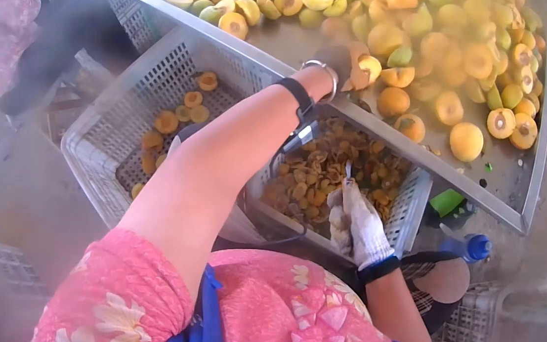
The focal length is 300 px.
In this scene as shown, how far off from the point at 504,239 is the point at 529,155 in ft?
1.653

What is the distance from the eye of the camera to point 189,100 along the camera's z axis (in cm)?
93.8

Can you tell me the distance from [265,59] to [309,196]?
39.1 cm

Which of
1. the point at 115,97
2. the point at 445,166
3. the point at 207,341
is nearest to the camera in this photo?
the point at 207,341

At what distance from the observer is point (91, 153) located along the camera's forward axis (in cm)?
76.1

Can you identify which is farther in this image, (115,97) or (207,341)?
(115,97)

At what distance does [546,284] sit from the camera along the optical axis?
0.583 m

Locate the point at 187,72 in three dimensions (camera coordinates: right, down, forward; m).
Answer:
(-0.274, -0.302, 0.887)

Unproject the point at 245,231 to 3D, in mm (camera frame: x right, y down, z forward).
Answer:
(-48, 101, 499)

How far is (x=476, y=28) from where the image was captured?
44.3 cm

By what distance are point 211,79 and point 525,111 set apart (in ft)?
2.977

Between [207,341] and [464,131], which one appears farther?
[464,131]

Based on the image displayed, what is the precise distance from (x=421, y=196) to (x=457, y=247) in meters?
0.269

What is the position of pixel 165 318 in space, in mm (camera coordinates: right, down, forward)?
(-69, 95, 167)

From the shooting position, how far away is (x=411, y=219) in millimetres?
585

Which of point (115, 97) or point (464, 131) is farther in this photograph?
point (115, 97)

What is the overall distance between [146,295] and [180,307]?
0.027m

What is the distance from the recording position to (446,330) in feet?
2.268

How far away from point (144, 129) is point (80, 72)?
512 mm

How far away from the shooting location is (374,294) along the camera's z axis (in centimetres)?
41.9

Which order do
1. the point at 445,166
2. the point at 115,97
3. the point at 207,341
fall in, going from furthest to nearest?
the point at 115,97 > the point at 445,166 > the point at 207,341

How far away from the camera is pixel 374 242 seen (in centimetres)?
42.7

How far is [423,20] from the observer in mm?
489
